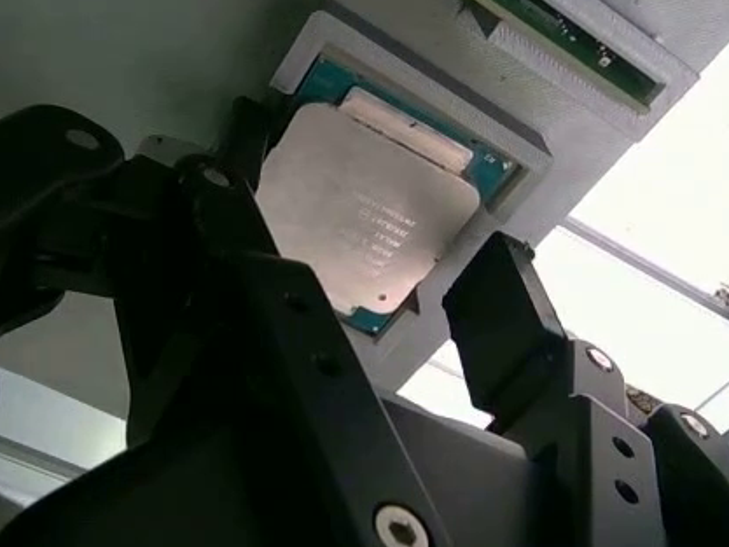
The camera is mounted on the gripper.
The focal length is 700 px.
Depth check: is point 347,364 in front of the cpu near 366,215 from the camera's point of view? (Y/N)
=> Y
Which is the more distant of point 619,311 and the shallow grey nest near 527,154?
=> point 619,311
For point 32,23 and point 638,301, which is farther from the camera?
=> point 638,301
